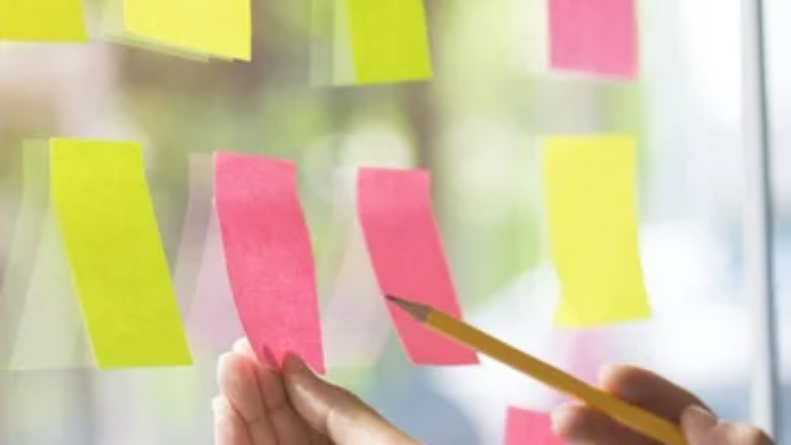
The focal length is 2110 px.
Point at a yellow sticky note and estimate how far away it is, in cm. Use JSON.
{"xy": [116, 254], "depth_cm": 68.4}
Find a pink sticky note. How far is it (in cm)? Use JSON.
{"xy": [269, 256], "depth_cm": 71.8}
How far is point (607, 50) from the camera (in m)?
0.84
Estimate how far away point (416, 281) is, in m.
0.78
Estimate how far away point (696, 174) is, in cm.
90.8
